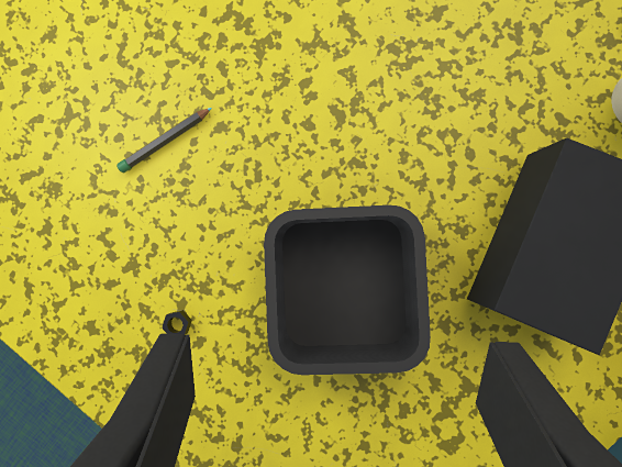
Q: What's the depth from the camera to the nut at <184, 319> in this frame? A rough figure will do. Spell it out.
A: thirty-six centimetres
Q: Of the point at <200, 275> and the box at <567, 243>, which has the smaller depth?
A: the box at <567, 243>
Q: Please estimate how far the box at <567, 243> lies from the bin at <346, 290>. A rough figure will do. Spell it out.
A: sixteen centimetres
